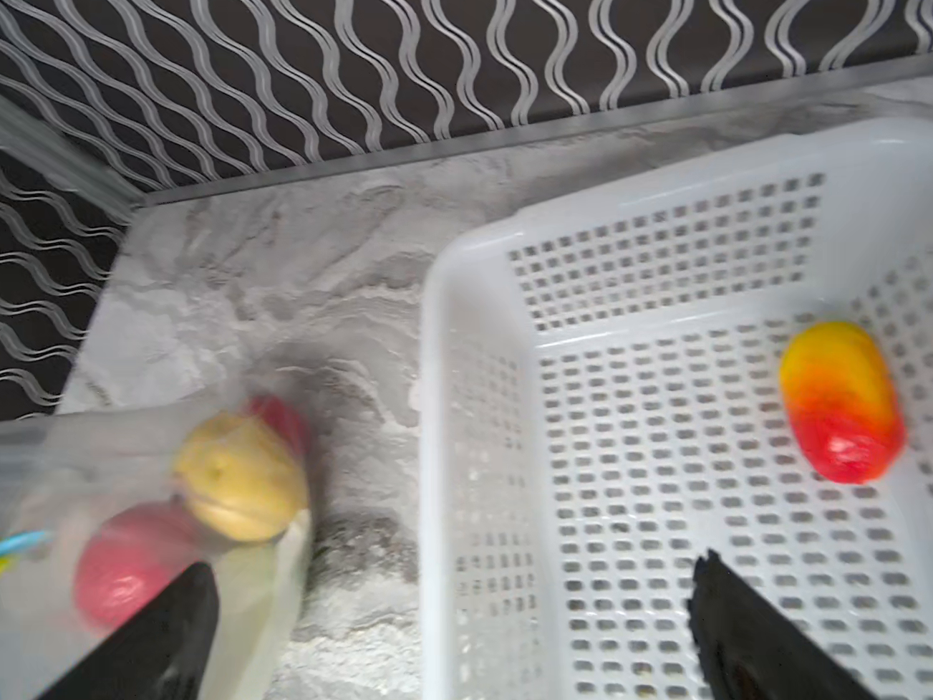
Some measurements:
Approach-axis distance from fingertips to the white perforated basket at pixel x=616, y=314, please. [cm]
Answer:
22.6 centimeters.
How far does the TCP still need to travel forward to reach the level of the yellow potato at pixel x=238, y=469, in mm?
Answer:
159 millimeters.
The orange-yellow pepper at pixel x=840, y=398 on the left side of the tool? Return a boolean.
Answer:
False
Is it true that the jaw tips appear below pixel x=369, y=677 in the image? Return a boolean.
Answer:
False.
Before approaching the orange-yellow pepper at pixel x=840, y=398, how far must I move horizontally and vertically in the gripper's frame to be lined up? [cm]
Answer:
Right 19.2 centimeters; down 5.3 centimeters.
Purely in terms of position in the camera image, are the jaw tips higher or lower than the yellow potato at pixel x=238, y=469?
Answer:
Lower.
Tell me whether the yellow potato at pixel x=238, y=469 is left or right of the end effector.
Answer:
Left.
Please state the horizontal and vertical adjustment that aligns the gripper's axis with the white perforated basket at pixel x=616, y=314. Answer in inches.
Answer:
Right 4.4 inches; down 2.3 inches.
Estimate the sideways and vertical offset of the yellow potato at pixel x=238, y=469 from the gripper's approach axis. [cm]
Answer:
Left 12.8 centimeters; down 12.1 centimeters.
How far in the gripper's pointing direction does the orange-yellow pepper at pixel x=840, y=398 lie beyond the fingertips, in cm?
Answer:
13.0 centimeters.
